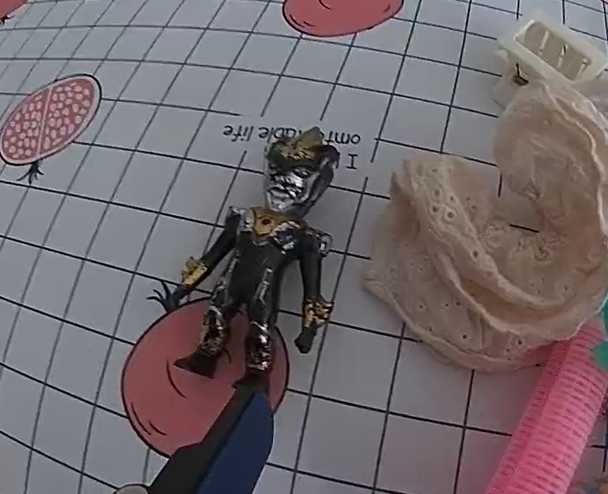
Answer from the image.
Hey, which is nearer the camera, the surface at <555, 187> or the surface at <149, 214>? Going with the surface at <555, 187>.
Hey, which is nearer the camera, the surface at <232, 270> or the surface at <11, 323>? Going with the surface at <232, 270>.
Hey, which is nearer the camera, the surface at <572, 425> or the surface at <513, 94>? Going with the surface at <572, 425>.
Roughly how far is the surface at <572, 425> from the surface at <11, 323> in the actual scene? Around 9.4 in.
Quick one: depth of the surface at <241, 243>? Around 7.1 in.
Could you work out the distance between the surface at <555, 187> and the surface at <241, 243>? The distance is about 4.3 in.
